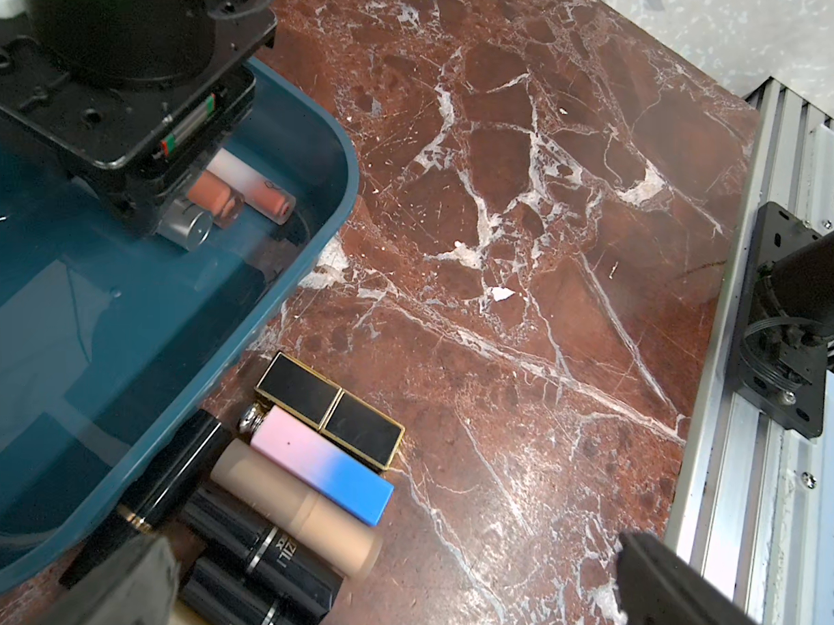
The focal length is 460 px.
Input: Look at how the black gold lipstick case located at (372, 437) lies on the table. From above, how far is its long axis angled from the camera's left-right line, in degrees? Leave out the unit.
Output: 27
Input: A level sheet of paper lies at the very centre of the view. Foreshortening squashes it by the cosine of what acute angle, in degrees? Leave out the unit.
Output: 30
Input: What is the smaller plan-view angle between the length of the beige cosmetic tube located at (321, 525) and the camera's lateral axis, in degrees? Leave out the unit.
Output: 28
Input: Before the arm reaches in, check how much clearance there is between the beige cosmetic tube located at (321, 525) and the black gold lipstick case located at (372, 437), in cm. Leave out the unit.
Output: 2.2
